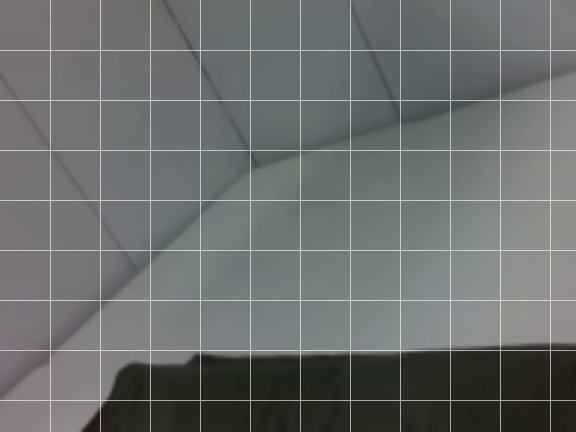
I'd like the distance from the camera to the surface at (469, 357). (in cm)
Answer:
42.1 centimeters
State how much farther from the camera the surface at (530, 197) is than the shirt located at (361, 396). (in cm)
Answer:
13.5 centimeters
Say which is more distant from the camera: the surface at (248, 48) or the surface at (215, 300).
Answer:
the surface at (248, 48)
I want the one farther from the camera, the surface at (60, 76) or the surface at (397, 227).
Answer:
the surface at (60, 76)
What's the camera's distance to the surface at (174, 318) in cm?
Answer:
75.7 centimeters
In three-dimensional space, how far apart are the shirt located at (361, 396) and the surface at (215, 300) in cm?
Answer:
33.4 centimeters
